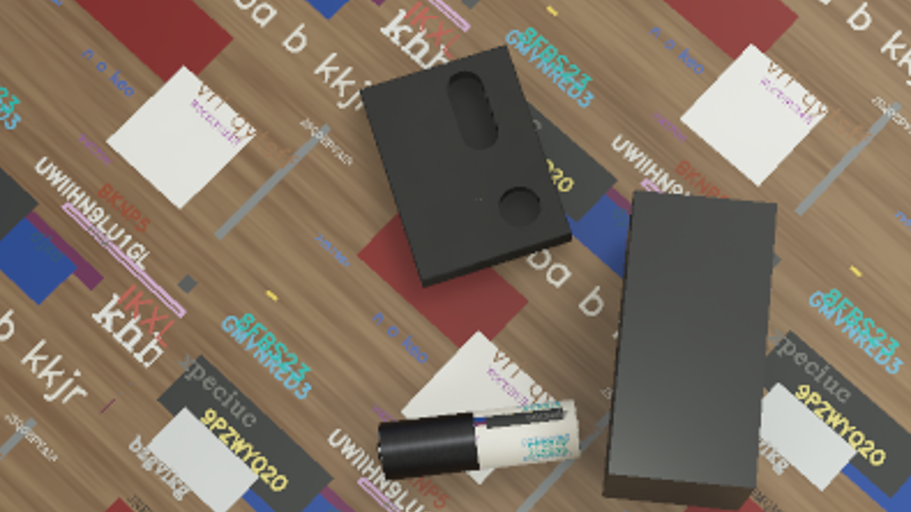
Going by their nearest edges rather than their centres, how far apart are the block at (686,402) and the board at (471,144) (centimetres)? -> 2.0 cm
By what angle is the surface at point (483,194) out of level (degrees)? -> 0°
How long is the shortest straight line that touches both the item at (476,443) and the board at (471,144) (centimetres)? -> 5.0 cm
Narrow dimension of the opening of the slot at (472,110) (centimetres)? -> 1.4 cm
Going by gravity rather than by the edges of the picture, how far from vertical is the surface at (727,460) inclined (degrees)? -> 90°
